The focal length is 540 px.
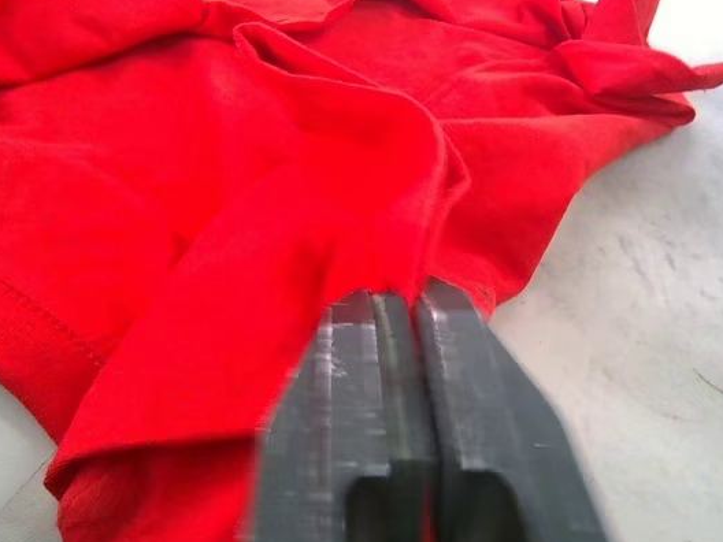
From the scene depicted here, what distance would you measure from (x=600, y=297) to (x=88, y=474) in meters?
0.158

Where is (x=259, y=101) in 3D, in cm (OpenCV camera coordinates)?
(-3.3, -5.4, 17.1)

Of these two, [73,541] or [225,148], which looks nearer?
[73,541]

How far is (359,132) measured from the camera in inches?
5.76

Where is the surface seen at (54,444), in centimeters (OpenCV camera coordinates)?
(-6.8, 3.8, 11.5)

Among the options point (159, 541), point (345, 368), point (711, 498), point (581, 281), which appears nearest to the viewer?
point (345, 368)

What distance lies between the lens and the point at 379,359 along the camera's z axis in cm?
6.8

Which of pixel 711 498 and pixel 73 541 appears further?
pixel 711 498

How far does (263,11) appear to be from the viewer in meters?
0.225

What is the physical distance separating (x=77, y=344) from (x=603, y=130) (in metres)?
0.183

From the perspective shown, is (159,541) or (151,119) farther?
(151,119)

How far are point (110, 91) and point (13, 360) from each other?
10.5 cm

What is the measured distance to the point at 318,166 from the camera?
0.150 meters

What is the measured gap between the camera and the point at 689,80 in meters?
0.214

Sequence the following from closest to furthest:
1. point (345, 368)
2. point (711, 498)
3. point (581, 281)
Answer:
1. point (345, 368)
2. point (711, 498)
3. point (581, 281)

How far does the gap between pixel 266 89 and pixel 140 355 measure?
0.103 m

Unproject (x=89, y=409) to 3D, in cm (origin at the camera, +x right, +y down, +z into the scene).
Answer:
(-4.9, 2.5, 9.6)

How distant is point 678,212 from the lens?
224 mm

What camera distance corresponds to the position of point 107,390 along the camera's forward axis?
0.097 metres

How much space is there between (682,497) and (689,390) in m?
0.036

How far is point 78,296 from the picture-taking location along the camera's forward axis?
121 mm

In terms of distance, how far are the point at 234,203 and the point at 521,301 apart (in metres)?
0.094

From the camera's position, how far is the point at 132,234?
13.6cm
